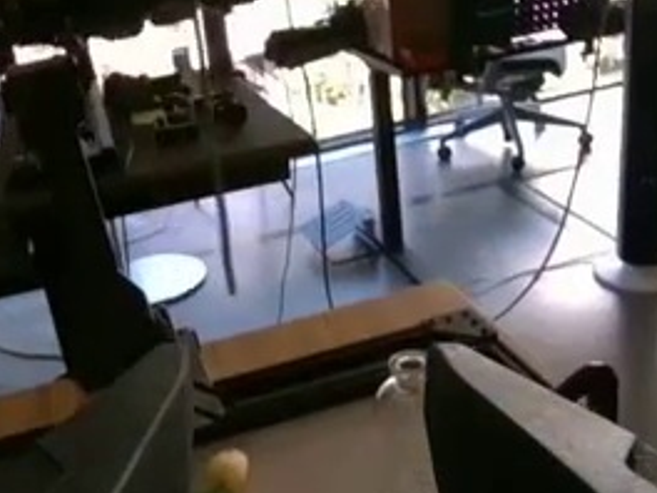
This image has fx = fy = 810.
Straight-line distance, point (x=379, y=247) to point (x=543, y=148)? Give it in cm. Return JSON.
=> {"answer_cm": 116}
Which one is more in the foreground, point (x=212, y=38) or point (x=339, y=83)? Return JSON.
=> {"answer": "point (x=212, y=38)"}
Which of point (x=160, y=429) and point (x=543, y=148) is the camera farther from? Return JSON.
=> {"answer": "point (x=543, y=148)"}
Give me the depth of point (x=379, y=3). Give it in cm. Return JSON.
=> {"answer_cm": 249}
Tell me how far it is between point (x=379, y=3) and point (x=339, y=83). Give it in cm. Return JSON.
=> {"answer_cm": 111}
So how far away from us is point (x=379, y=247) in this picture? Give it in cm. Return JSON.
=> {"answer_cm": 306}
